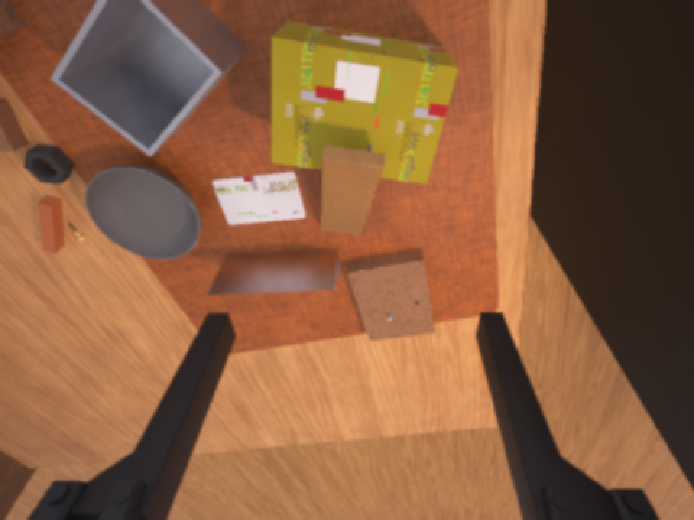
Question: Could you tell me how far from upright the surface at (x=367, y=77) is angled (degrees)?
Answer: 90 degrees

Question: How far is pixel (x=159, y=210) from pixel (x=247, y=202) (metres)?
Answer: 0.092 m

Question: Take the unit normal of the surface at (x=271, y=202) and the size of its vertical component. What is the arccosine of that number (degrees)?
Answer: 0 degrees

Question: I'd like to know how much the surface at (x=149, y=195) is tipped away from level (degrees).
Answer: 0 degrees

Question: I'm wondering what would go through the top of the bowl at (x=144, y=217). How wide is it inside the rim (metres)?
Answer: 0.104 m

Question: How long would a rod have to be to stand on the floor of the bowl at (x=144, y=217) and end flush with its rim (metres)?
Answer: 0.023 m

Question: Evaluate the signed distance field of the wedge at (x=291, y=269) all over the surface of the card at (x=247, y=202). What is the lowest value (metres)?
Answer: 0.040 m

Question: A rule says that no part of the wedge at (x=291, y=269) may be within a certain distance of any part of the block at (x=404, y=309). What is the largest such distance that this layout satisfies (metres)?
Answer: 0.010 m

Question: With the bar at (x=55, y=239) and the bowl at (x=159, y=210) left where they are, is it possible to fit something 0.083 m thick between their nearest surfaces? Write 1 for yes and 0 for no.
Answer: 0

